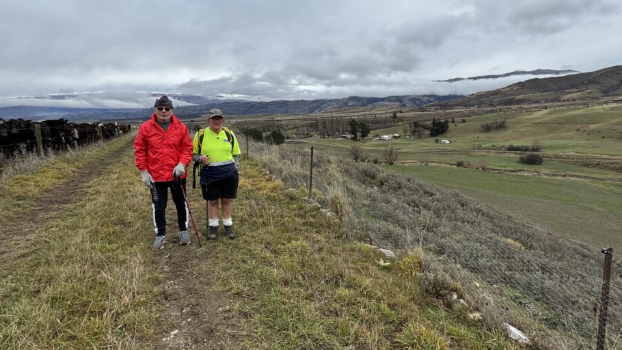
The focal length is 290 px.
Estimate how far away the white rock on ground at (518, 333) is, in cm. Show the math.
Edge pixels: (503, 327), (530, 342)
Physical size ≈ 29.7 cm
Size in the image = √((530 − 503)² + (342 − 327)²) = 31 px
Depth = focal length × physical size ÷ size in the image = 290 × 29.7 ÷ 31 = 277.8 cm
